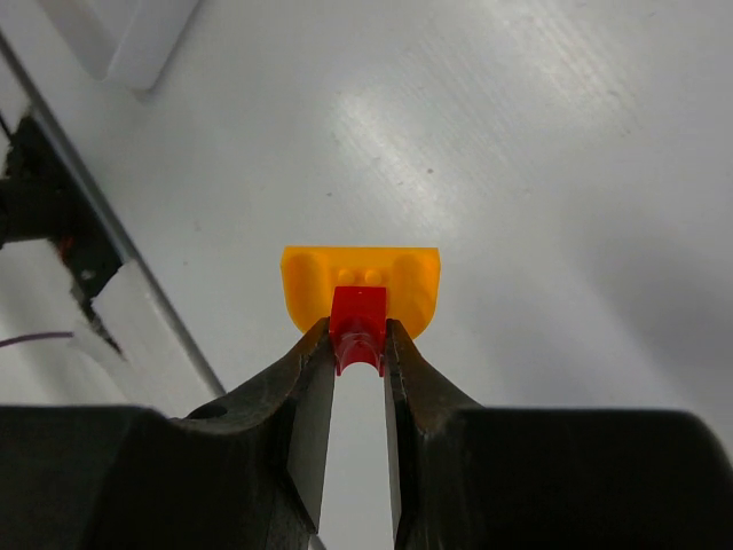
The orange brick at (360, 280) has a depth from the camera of 14 centimetres.
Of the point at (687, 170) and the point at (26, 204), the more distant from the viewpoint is the point at (26, 204).
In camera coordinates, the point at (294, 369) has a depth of 10 centimetres.
